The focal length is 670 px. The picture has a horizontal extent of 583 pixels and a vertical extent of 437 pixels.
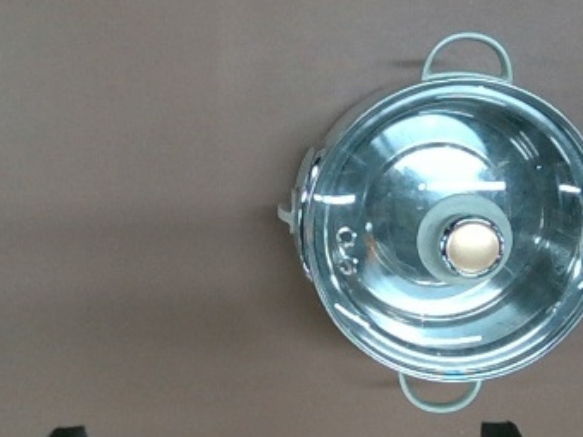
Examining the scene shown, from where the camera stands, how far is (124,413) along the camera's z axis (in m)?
0.69

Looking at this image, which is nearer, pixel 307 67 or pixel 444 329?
pixel 444 329

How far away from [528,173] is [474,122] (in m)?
0.07

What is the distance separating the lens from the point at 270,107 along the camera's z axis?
25.08 inches

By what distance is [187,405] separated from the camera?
0.69m

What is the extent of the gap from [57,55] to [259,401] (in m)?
0.39

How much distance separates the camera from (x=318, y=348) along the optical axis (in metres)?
0.67

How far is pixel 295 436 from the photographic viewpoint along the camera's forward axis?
27.03 inches

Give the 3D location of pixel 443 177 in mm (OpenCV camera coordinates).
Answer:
(139, -38, 600)

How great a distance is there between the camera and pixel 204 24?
629mm

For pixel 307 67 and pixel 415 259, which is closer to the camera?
pixel 415 259

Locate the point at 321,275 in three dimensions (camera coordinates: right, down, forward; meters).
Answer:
(0.025, 0.045, 0.534)

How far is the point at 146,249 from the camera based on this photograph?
66.5 cm

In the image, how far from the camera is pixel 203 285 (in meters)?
0.67

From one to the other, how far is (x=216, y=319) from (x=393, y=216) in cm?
20.9

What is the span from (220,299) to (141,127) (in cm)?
18.5

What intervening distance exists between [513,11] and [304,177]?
0.26 m

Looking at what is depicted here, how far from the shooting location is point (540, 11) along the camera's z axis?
0.61 meters

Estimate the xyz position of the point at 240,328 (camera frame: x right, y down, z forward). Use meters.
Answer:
(-0.050, 0.109, 0.672)

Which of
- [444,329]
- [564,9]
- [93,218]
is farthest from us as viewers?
[93,218]

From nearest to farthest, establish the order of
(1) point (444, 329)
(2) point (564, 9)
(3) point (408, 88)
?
(3) point (408, 88) < (1) point (444, 329) < (2) point (564, 9)

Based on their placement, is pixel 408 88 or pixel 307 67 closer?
pixel 408 88

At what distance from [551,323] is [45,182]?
0.48 meters
